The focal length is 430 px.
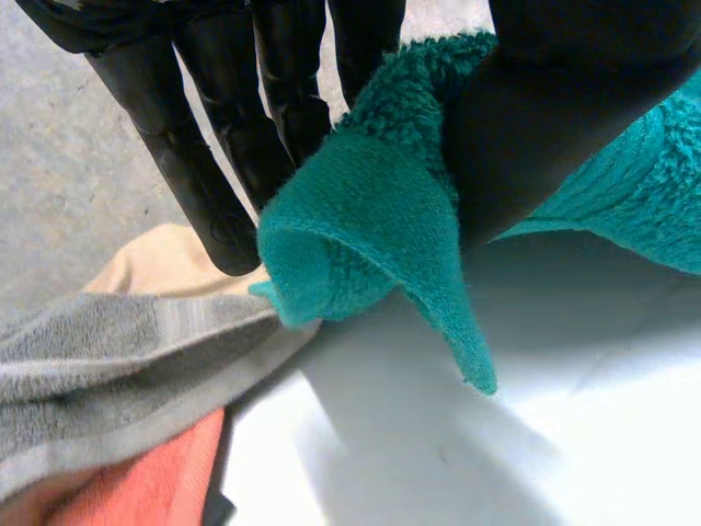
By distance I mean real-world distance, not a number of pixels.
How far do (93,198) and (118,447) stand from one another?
0.42 m

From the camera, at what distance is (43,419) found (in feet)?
0.72

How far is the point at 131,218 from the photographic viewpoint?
0.58 meters

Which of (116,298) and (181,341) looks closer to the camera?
(181,341)

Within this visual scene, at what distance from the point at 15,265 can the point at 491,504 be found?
0.61 metres

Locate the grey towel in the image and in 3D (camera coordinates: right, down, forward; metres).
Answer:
[122,374], at (-0.125, 0.058, 0.232)

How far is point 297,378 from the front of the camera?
266mm

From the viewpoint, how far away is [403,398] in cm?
21.5

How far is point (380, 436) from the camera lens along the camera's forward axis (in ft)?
0.67

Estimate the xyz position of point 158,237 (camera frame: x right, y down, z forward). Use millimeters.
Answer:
(-210, -32, 466)

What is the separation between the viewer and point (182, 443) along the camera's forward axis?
229 mm

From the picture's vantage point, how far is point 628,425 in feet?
0.52

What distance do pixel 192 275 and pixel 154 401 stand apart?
6.75 inches

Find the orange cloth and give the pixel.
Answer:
[142, 483]

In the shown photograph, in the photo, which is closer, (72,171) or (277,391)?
(277,391)

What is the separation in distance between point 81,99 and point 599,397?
612 millimetres

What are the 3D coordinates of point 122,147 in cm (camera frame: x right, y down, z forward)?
(-29.7, -15.4, 55.2)

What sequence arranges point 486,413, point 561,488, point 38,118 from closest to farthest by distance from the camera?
point 561,488 → point 486,413 → point 38,118

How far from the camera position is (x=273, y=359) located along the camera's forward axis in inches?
10.54
